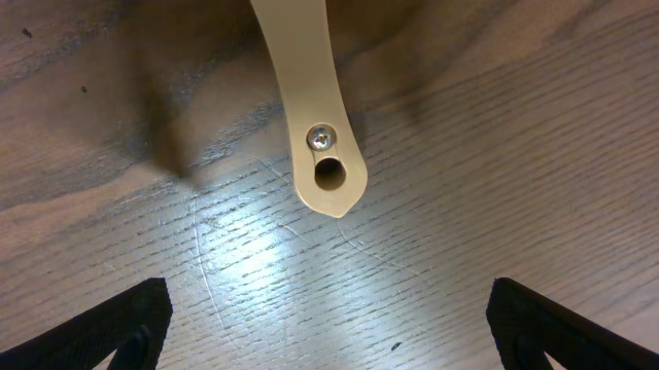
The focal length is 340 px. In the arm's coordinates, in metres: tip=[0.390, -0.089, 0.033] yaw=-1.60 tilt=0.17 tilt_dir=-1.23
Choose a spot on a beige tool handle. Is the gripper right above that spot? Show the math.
Beige tool handle: at (331, 175)
Going straight down, the gripper lands at: (309, 231)
Gap right in the image ≈ 0.006 m
Gap up in the image ≈ 0.028 m
Image right, in the arm's axes = (cos(yaw), sin(yaw)) = (cos(-1.60), sin(-1.60)) = (-0.029, -1.000)
Image up, in the arm's axes = (-sin(yaw), cos(yaw)) = (1.000, -0.029)
Move = gap right × image right + gap up × image up = 0.006 × (-0.029, -1.000) + 0.028 × (1.000, -0.029) = (0.028, -0.007) m
Target = tip + move = (0.390, -0.089) + (0.028, -0.007) = (0.418, -0.096) m
Length of the move = √(0.028² + (-0.007)²) = 0.029 m
Lined up (within 0.02 m)? 0.029 ≥ 0.02, so no
